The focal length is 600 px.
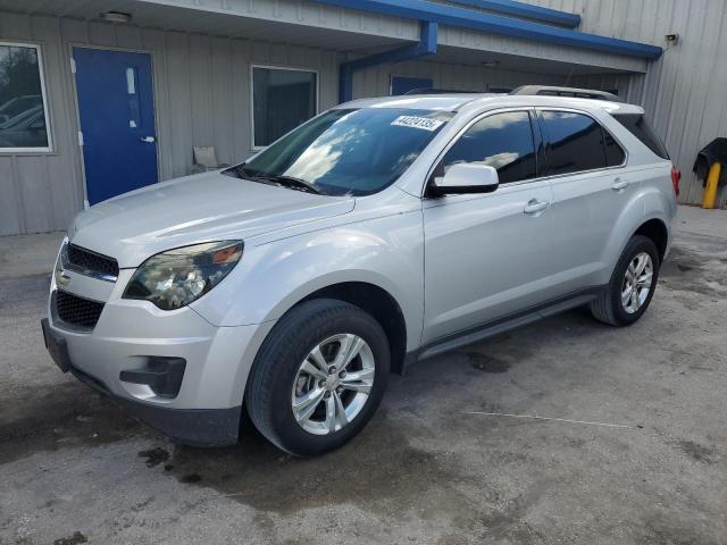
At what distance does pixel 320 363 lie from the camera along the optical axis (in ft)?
9.37

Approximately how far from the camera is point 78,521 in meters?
2.53

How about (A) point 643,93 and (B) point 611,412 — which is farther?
(A) point 643,93

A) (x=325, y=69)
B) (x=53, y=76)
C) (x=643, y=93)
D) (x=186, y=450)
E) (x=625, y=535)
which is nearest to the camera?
(x=625, y=535)

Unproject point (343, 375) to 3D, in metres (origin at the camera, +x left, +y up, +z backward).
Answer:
(0.10, -0.51, -2.99)

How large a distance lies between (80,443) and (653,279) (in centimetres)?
448

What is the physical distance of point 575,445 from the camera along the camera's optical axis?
3188 millimetres

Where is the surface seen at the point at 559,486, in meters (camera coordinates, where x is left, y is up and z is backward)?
(-0.92, -1.01, -2.83)

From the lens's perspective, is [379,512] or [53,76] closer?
[379,512]

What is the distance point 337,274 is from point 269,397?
642mm

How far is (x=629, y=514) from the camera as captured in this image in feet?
8.65

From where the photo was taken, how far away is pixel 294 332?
2693mm

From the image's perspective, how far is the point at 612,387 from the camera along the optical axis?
390cm

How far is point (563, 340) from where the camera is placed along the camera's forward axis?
15.5 ft

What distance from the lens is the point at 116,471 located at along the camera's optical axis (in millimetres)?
2891

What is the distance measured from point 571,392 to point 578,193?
4.36ft

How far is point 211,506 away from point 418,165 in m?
1.99

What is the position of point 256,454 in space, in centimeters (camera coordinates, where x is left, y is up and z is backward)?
(54, -92, -304)

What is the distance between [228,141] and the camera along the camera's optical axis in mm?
9312

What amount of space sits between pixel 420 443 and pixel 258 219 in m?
1.45

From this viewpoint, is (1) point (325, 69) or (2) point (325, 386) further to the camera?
(1) point (325, 69)

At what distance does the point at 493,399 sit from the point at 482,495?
1.02m

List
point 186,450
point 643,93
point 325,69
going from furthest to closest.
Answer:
1. point 643,93
2. point 325,69
3. point 186,450
